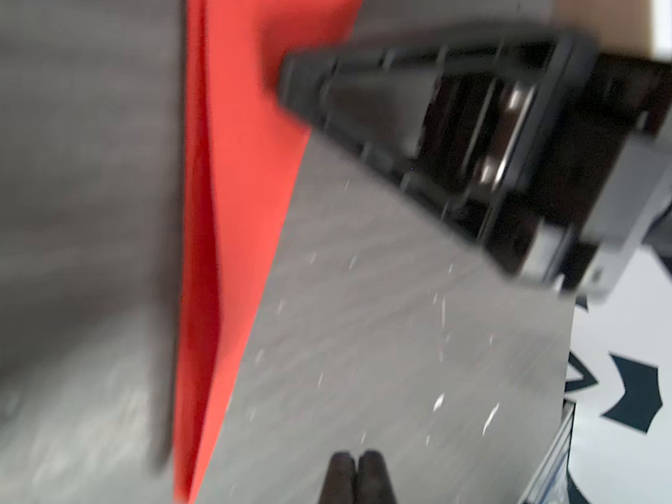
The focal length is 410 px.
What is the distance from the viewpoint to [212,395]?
12.8 cm

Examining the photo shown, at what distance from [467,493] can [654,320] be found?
0.402 m

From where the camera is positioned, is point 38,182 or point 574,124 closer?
point 38,182

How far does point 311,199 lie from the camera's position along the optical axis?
0.153m

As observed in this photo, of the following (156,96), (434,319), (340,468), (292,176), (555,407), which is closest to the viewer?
(340,468)

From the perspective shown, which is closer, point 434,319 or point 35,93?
point 35,93

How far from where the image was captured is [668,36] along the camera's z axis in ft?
0.348

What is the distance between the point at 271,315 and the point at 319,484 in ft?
0.277

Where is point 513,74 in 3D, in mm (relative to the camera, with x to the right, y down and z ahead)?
(51, -47, 115)

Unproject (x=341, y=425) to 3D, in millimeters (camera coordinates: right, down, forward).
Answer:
(3, 74, 189)

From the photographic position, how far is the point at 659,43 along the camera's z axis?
106mm

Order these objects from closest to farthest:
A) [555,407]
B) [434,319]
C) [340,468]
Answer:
[340,468]
[434,319]
[555,407]

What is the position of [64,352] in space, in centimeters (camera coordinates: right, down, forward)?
(-6.4, 2.2, 10.1)

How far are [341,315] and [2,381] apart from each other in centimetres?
11.3

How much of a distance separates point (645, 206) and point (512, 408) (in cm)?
33.8

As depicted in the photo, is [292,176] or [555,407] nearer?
[292,176]

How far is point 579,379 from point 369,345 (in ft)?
1.895

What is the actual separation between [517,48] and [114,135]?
109 millimetres

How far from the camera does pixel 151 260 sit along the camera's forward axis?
113mm

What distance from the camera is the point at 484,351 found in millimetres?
312

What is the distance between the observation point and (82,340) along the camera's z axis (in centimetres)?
10.3

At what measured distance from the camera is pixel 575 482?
66.0 cm

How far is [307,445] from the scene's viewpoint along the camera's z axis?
17.3cm
